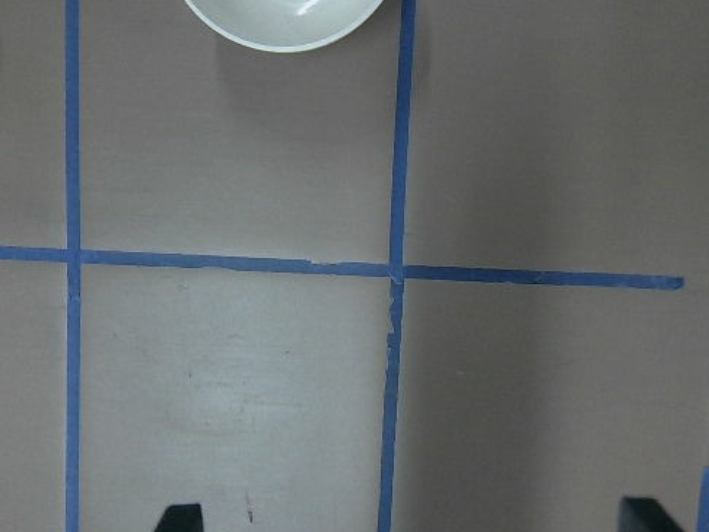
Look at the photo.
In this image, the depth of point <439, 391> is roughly 50.6 cm.
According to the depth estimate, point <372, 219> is 49.6 cm from the camera.
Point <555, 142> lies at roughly 48.7 cm from the camera.
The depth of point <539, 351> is 50.1 cm.
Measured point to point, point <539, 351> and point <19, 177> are 40.5 cm apart.
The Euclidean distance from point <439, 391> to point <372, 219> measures 13.8 cm.
